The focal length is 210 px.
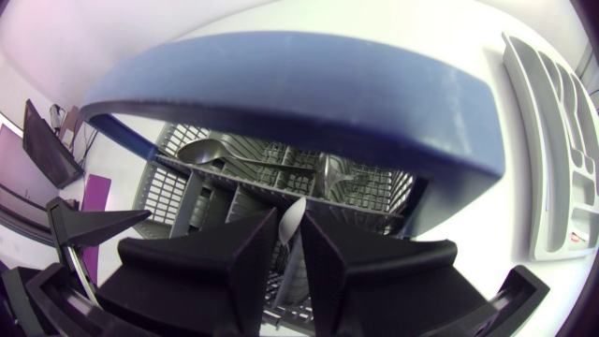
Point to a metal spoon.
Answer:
(208, 149)

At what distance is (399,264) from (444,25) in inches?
18.24

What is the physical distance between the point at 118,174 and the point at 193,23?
0.537m

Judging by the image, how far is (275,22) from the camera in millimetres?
419

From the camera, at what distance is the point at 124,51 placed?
26.03 inches

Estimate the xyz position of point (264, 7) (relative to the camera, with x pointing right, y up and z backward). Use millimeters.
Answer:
(-73, 413, -479)

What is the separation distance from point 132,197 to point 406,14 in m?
0.677

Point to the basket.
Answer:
(375,191)

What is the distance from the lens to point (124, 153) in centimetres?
42.3

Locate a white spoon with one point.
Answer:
[291,220]

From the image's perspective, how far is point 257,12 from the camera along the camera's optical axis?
0.477 meters

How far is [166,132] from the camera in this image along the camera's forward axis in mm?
189

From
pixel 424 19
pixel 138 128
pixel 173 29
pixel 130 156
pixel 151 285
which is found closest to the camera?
pixel 151 285

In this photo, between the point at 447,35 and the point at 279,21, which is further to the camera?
the point at 279,21

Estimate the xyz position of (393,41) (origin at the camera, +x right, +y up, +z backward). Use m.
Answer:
(0.175, 0.198, -0.293)

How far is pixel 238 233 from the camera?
61 millimetres

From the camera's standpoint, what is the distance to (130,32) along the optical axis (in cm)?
56.5

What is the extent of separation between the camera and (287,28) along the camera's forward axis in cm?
39.2

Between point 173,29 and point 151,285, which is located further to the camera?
point 173,29

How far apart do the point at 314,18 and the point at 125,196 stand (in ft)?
1.831
